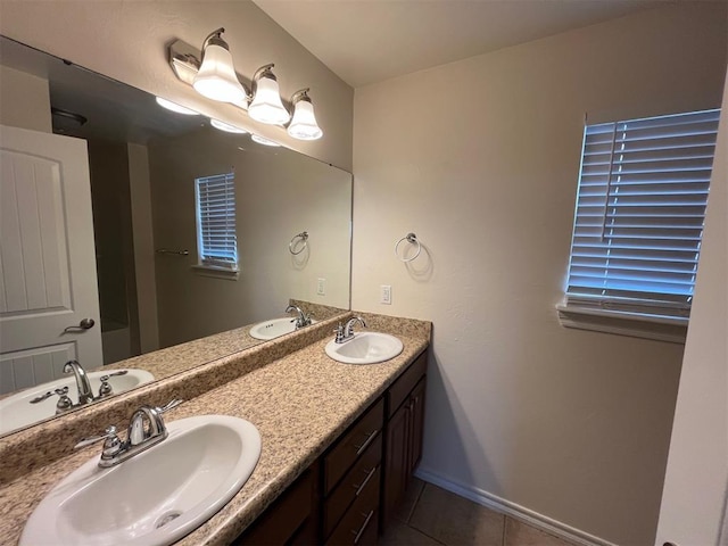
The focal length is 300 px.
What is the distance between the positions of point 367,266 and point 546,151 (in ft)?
3.58

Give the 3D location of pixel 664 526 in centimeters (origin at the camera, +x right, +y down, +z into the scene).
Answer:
(52, 44, 53)

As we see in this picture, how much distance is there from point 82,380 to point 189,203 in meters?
0.66

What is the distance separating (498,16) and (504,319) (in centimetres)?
134

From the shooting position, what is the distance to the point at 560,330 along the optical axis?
1.43 m

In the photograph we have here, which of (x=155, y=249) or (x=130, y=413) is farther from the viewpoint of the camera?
(x=155, y=249)

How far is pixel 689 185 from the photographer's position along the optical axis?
46.6 inches

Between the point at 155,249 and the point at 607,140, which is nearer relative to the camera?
the point at 155,249

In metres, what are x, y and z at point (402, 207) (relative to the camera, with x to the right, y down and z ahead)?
(0.22, -0.38, 1.75)

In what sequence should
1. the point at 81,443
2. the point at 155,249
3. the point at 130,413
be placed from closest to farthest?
the point at 81,443, the point at 130,413, the point at 155,249

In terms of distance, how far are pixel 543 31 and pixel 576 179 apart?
656 millimetres

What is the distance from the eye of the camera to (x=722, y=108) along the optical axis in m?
0.44

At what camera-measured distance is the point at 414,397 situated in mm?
1594

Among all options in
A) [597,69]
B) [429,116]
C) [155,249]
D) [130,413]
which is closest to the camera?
[130,413]

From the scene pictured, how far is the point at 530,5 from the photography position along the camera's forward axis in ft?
3.85

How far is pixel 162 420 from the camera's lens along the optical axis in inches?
32.3

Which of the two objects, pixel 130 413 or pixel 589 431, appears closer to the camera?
pixel 130 413

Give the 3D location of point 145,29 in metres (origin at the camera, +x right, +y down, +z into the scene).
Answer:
(-0.66, -0.73, 0.90)

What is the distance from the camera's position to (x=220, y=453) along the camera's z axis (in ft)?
2.90

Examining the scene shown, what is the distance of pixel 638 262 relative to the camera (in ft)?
4.21

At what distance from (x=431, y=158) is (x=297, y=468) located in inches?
59.9

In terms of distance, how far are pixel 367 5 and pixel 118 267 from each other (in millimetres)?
1331

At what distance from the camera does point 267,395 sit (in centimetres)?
110
